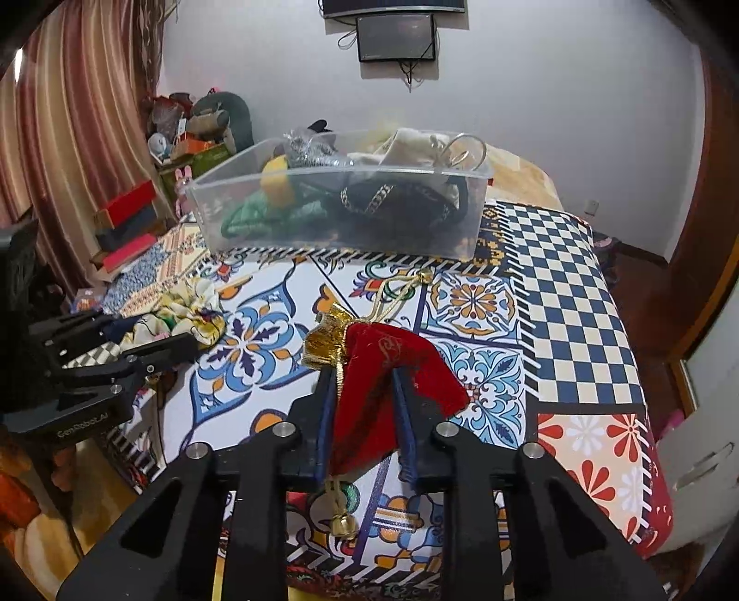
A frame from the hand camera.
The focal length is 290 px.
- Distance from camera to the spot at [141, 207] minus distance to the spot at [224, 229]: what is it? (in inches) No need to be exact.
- 25 inches
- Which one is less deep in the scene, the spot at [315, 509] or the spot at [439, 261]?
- the spot at [315, 509]
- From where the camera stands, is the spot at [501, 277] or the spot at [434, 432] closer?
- the spot at [434, 432]
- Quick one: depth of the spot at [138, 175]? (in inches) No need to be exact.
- 49 inches
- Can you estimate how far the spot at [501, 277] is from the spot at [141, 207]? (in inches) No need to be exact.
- 51 inches
